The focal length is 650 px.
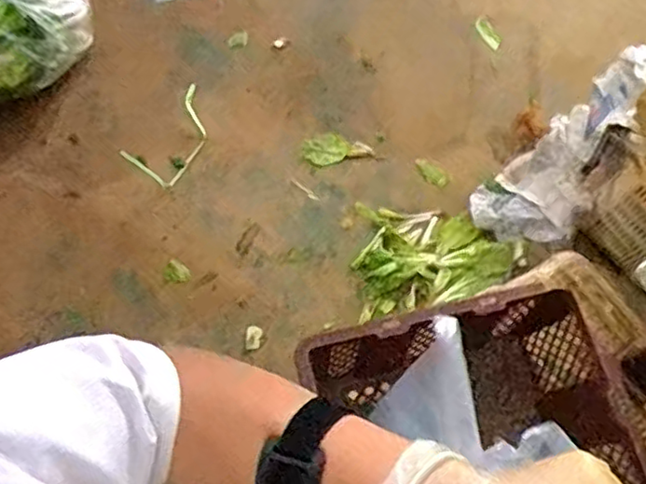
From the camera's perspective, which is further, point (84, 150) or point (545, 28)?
point (545, 28)

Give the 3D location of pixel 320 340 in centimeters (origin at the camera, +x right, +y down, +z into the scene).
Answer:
(-0.3, 10.8, 71.5)

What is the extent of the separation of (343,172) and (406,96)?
26.4 centimetres

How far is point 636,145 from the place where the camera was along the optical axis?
120.2 centimetres

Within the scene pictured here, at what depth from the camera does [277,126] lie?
1.556 meters

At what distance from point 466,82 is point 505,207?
35.9 cm

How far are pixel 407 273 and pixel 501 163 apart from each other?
37.3 centimetres

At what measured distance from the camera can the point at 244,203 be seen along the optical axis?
1.496 m

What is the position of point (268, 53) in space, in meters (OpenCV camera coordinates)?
(-0.135, -0.469, 1.617)

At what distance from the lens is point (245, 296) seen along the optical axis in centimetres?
144.2

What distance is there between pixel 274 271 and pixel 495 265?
48.9cm

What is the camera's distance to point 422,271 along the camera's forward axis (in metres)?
1.445

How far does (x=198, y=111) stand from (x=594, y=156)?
876 mm

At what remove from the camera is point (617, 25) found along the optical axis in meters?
1.686

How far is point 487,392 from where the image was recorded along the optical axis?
0.895 meters

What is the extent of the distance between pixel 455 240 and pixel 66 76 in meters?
0.978

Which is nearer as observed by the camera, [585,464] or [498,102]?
[585,464]

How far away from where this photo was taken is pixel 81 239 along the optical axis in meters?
1.411

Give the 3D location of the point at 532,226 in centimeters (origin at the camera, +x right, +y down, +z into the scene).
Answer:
(46.7, -3.6, 147.1)

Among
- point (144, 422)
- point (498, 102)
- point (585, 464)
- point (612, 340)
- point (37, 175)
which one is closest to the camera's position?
point (585, 464)

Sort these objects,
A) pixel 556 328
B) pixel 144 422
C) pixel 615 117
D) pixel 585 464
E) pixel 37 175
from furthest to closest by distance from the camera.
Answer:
pixel 37 175 > pixel 615 117 > pixel 556 328 > pixel 144 422 > pixel 585 464

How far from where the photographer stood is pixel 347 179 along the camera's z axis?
5.069 feet
